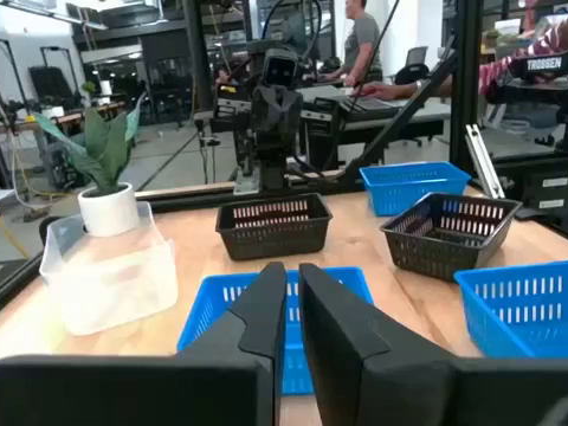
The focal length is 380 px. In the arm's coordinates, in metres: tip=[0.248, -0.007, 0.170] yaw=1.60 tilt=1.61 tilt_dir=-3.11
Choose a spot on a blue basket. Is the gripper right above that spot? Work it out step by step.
Blue basket: at (220, 290)
Spot straight below the gripper: below the image
Error right in the image ≈ -0.061 m
Error up in the image ≈ 0.240 m
Image right, in the arm's axes = (cos(yaw), sin(yaw)) = (cos(1.60), sin(1.60)) = (-0.029, 1.000)
Image up, in the arm's axes = (-sin(yaw), cos(yaw)) = (-1.000, -0.029)
Move = error right * image right + error up * image up = -0.061 * (-0.029, 1.000) + 0.240 * (-1.000, -0.029) = (-0.238, -0.068) m
Goal = tip + move = (0.248, -0.007) + (-0.238, -0.068) = (0.010, -0.075) m
Distance to move = sqrt((-0.238)^2 + (-0.068)^2) = 0.248 m
Lined up (within 0.02 m)? 0.248 >= 0.02, so no
